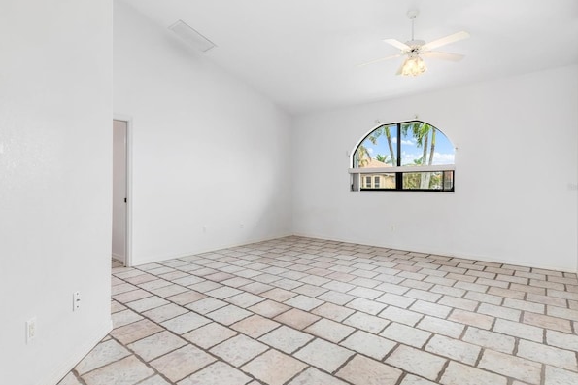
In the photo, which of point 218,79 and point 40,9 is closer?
point 40,9

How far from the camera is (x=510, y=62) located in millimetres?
4312

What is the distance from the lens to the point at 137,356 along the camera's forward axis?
220 cm

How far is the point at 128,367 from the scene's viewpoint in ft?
6.80

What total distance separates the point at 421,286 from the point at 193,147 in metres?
3.98

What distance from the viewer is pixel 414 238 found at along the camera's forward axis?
5.74 m

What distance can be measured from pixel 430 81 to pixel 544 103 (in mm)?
1556

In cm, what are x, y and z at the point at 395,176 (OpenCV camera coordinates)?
(202, -31, 607)

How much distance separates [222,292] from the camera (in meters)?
3.52

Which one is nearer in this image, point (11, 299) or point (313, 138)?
point (11, 299)

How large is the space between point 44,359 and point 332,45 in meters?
4.36

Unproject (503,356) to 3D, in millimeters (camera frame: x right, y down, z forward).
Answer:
(1454, 1107, 2195)

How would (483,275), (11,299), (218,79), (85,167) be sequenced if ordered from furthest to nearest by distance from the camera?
(218,79)
(483,275)
(85,167)
(11,299)

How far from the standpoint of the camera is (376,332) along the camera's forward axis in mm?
2549

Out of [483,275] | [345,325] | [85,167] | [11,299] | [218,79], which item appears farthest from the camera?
[218,79]

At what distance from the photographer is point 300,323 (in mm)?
2723

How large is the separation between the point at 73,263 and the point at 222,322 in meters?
1.23

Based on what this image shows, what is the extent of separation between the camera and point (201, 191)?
5.54 m

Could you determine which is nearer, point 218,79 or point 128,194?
point 128,194

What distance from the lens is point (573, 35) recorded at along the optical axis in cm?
361

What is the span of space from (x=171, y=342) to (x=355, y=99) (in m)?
5.18

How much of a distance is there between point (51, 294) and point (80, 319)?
1.30 ft

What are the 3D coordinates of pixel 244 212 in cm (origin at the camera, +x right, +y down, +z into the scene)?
(-87, 39, 634)
